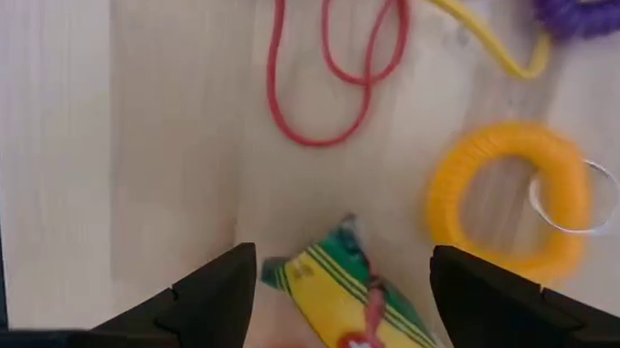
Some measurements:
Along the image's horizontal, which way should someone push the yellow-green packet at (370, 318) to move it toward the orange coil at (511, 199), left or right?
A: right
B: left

A

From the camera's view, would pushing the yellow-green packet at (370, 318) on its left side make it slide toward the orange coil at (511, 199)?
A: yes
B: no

A

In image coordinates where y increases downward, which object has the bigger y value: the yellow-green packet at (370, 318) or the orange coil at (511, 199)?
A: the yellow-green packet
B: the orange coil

A

